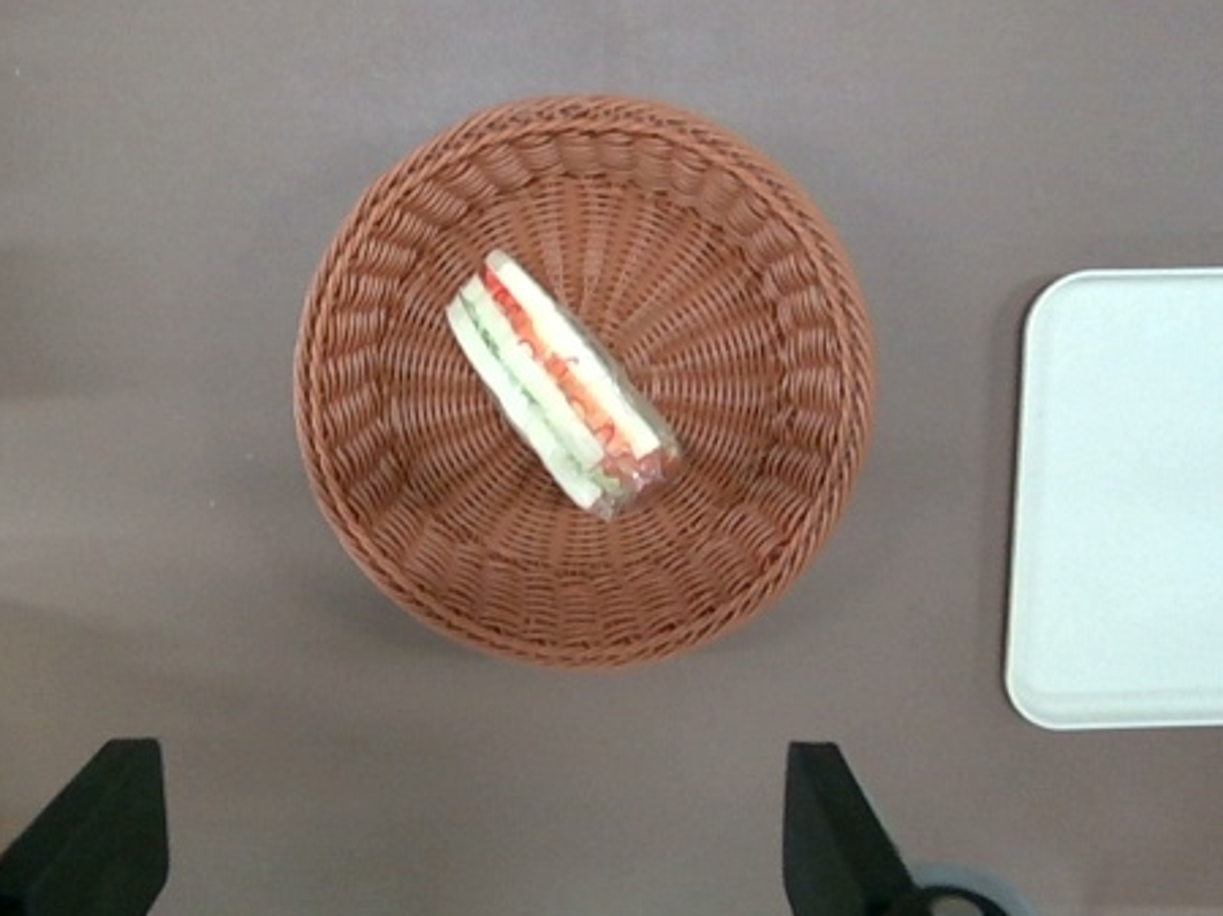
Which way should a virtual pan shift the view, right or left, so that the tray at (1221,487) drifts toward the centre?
right
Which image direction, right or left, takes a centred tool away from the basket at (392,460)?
right
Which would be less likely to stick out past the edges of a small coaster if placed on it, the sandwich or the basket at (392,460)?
the sandwich
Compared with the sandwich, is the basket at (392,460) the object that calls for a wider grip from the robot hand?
yes
